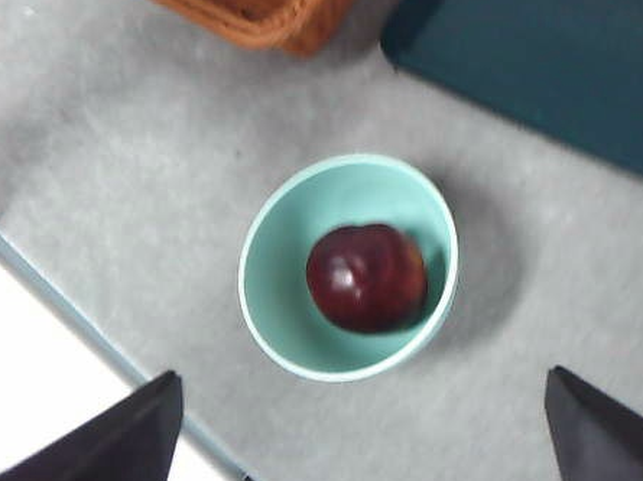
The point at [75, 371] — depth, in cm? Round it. Roughly 45 centimeters.
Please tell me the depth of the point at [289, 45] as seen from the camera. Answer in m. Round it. I'd estimate 0.43 meters.
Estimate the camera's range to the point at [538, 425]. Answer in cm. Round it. 32 centimeters from the camera.
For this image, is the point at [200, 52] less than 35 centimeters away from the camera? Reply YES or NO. NO
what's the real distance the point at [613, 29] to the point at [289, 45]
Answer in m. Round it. Somewhere around 0.20 meters.
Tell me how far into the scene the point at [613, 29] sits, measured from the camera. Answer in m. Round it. Around 0.37 meters.
